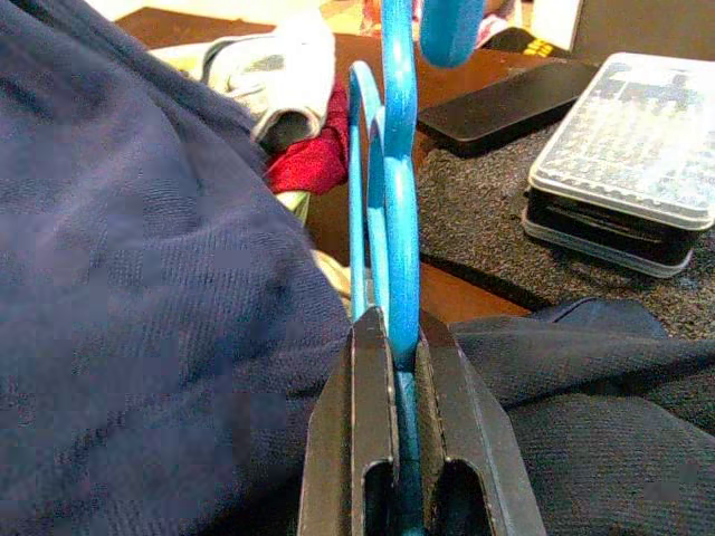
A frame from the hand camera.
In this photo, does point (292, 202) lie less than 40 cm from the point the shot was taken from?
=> yes
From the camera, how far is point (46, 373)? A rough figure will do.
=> about 9 cm
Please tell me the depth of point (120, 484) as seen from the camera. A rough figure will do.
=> about 9 cm
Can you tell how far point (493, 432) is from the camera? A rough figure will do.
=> about 7 cm
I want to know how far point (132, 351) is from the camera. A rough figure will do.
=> about 10 cm
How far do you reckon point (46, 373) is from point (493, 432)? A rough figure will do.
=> about 9 cm
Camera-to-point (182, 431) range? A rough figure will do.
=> about 9 cm
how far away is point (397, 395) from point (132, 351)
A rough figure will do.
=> about 6 cm
